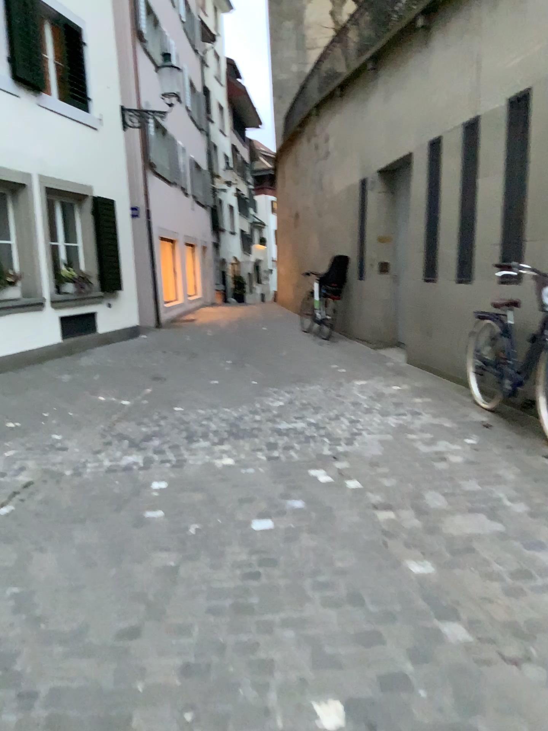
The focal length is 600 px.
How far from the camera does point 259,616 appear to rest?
2.24 m

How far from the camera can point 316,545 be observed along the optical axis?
2789 millimetres

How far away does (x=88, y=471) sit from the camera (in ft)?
13.7

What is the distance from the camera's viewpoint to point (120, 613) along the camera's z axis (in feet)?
7.68

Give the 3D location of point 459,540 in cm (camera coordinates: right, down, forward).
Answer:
(84, 82, 272)

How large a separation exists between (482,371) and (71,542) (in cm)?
316

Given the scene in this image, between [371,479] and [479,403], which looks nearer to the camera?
[371,479]

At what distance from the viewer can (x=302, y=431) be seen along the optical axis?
15.5ft

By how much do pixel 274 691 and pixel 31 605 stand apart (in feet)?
3.86

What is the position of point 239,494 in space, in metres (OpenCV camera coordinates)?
(-0.19, 0.80, 3.52)

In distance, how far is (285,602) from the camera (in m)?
2.32

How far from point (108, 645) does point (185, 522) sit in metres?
1.06

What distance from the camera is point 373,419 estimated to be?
4871 millimetres

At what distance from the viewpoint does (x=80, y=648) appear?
2141mm

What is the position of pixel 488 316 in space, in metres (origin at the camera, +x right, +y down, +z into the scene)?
(1.63, -0.31, 4.57)

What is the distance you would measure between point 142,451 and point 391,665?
297 cm

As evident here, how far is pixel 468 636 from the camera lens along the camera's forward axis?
2.02m

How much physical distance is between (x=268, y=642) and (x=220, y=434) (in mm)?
2833

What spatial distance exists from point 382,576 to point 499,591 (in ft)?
1.47
